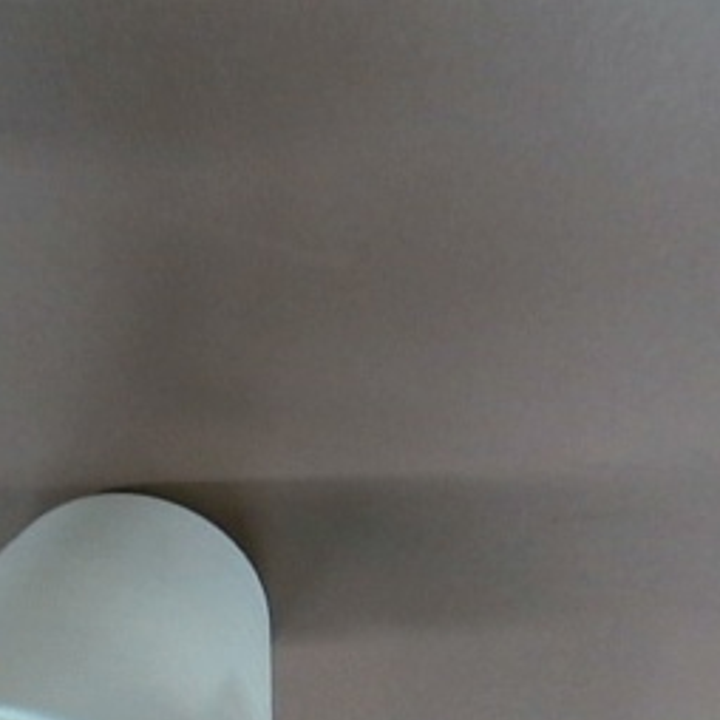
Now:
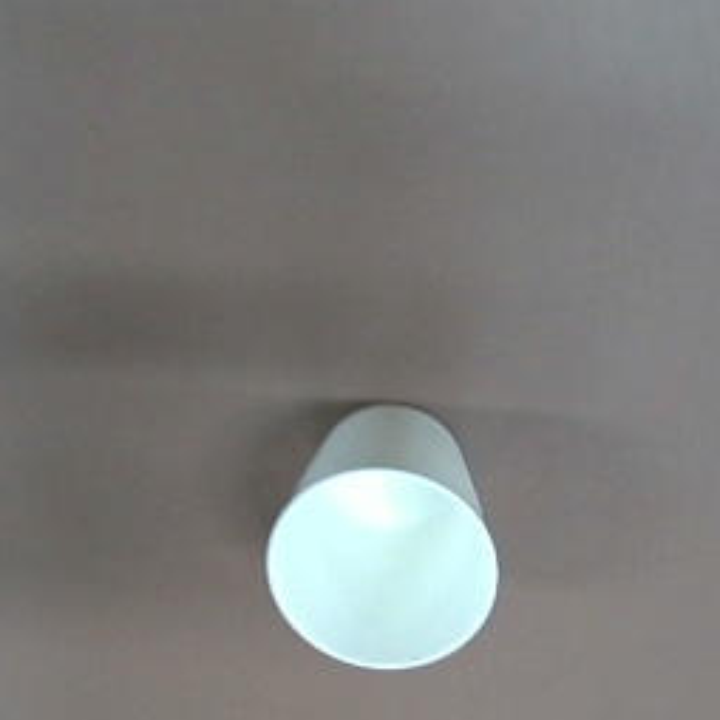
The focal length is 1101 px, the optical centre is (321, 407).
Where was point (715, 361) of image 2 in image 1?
out of view
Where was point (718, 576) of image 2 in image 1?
out of view
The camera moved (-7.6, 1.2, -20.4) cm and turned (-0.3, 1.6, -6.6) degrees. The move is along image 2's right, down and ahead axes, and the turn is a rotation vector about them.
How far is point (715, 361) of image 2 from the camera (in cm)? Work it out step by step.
In image 1: out of view, so can't triangulate
Depth ≈ 40.4 cm
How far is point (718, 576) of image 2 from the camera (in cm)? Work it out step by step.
In image 1: out of view, so can't triangulate
Depth ≈ 43.7 cm
